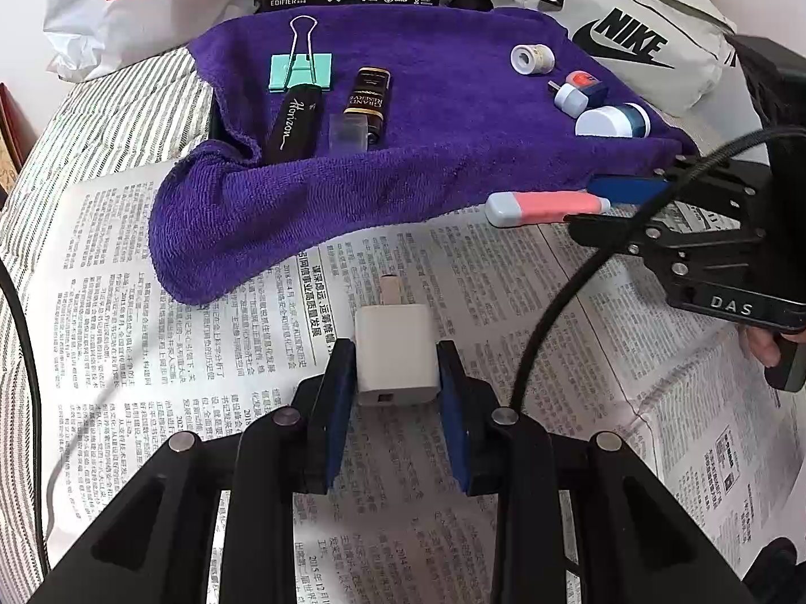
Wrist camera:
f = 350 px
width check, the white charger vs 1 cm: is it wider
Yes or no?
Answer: yes
